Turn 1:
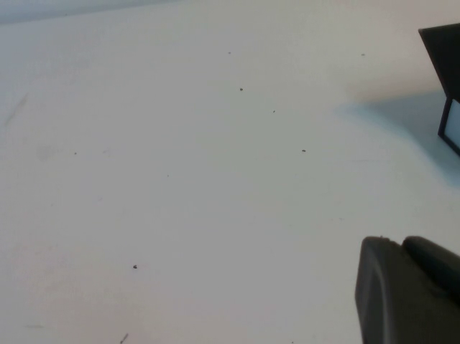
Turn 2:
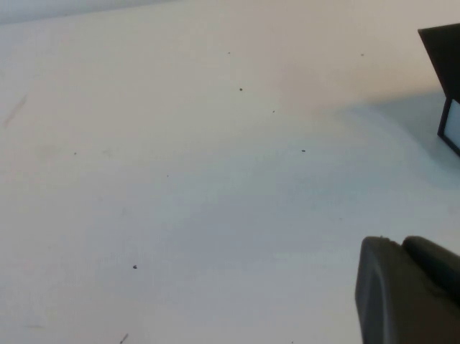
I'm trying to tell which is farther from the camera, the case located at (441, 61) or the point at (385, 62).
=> The point at (385, 62) is farther.
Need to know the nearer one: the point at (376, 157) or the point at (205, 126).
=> The nearer one is the point at (376, 157).
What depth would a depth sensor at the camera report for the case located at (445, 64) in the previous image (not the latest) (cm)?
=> Approximately 34 cm.
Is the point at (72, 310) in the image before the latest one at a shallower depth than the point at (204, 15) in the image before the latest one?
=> yep
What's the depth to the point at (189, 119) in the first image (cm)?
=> Approximately 43 cm.
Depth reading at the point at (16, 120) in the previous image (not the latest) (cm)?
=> Around 47 cm.
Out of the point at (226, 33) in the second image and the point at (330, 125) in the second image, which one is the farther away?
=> The point at (226, 33) in the second image is further.
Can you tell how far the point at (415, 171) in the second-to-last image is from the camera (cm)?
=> The camera is 33 cm from the point at (415, 171) in the second-to-last image.
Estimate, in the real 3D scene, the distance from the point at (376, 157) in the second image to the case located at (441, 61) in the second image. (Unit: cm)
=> ~9 cm
